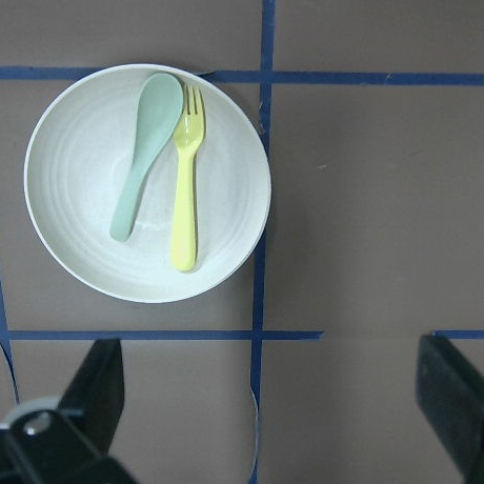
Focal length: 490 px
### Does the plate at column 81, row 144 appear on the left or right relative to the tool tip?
Left

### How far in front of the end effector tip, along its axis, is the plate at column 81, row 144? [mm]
Approximately 264 millimetres

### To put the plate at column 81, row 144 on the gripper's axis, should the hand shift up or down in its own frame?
Up

